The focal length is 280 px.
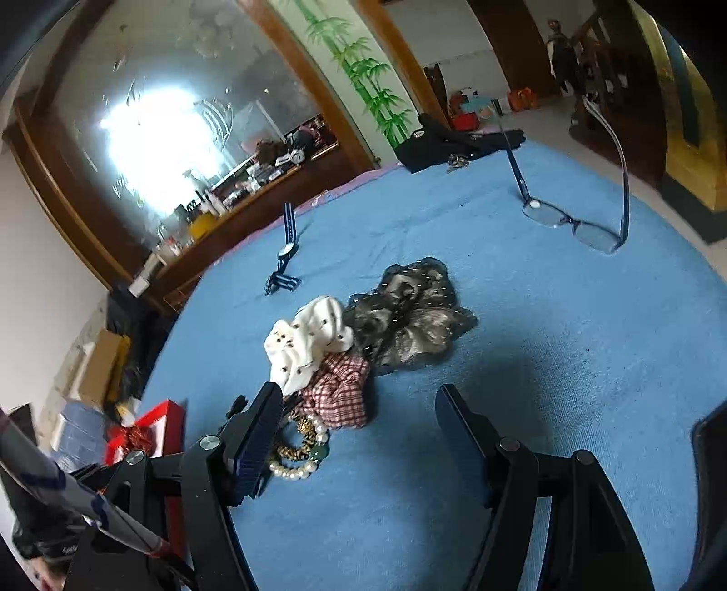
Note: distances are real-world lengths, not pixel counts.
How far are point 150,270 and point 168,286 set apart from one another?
0.395ft

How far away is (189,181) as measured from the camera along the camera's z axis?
2.921 feet

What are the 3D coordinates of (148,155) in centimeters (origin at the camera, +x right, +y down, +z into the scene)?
(-88.2, -66.6, 77.4)

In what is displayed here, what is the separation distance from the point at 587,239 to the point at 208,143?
43.81 inches

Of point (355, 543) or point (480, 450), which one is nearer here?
point (480, 450)

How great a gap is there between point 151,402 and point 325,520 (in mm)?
466

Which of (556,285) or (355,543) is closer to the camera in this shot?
(355,543)

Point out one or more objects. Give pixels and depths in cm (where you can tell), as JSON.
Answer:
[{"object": "blue-strapped watch", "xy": [284, 255], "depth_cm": 48.1}, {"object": "white scrunchie", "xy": [305, 346], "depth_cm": 17.6}, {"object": "pearl bracelet", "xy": [296, 468]}, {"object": "blue table cloth", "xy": [545, 346], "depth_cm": 16.9}, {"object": "dark scrunchie", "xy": [409, 314], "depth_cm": 19.9}, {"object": "checked scrunchie", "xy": [341, 391], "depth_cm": 18.9}]

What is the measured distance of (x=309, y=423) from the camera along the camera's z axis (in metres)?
0.220

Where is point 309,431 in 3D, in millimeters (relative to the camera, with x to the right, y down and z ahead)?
(-41, 97, 214)

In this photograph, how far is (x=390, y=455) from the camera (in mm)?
177

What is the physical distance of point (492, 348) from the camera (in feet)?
0.633

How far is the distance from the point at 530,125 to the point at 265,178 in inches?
123.19

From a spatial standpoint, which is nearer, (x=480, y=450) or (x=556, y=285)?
(x=480, y=450)

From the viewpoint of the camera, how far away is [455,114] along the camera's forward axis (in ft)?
9.241

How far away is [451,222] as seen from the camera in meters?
0.323

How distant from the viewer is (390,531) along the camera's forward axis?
13.8 centimetres

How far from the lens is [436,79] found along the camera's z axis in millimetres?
1384
